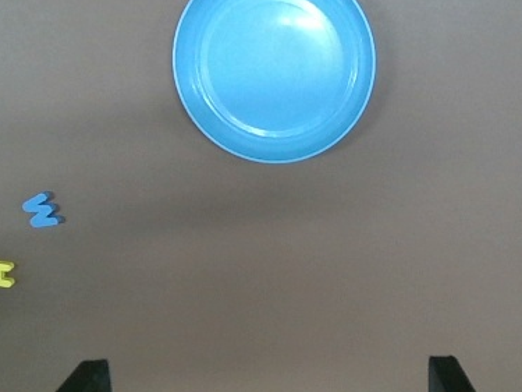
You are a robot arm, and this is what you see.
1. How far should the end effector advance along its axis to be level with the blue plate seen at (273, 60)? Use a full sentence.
The fingertips would come level with the blue plate seen at (273, 60) after a forward move of 39.3 cm.
